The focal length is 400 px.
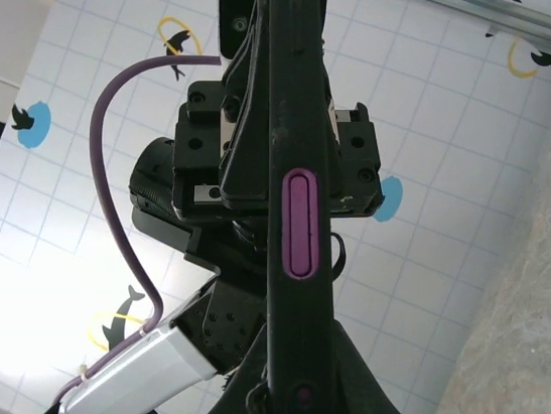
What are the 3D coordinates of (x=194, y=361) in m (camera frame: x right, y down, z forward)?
(-0.061, 0.116, 0.303)

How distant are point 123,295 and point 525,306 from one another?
0.67 meters

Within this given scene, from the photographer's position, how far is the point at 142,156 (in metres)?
0.28

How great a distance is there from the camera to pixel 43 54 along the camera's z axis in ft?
2.58

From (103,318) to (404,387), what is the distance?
569 mm

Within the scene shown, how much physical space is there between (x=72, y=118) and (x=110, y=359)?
582 mm

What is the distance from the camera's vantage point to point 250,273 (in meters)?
0.29

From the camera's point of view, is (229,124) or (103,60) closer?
(229,124)

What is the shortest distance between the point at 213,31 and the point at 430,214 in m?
0.53

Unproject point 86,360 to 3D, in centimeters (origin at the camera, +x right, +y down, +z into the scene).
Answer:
(-36.0, 29.1, 76.9)

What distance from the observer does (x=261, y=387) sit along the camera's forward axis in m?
0.07

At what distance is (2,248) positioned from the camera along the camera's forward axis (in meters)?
0.80

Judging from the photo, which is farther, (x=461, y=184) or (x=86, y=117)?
(x=86, y=117)

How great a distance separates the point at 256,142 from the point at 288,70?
79mm

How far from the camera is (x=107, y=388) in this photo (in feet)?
1.09

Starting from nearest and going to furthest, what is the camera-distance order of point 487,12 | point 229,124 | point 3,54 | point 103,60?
point 229,124 < point 487,12 < point 103,60 < point 3,54

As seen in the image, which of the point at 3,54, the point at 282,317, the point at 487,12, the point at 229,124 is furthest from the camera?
the point at 3,54

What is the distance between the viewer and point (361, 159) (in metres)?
0.21

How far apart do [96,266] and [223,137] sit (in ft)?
2.24

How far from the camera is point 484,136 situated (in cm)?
67.4

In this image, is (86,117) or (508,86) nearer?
(508,86)

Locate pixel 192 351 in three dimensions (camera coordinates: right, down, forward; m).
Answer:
(-0.062, 0.108, 0.300)

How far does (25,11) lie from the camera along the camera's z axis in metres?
1.88
